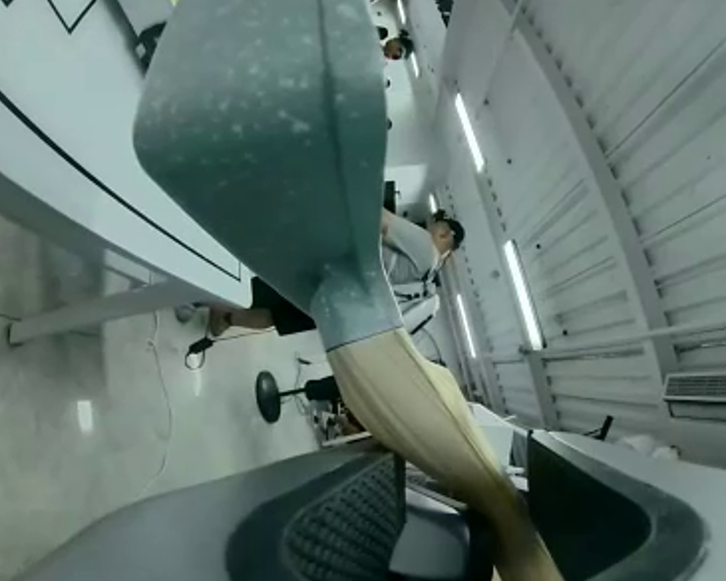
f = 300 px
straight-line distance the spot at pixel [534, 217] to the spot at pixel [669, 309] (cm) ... 185.9
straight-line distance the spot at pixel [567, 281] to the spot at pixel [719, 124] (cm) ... 193.1
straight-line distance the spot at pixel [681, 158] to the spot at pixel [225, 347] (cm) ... 319.4
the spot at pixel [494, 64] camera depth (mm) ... 2760
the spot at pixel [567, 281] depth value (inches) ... 95.5
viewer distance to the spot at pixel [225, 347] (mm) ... 2159
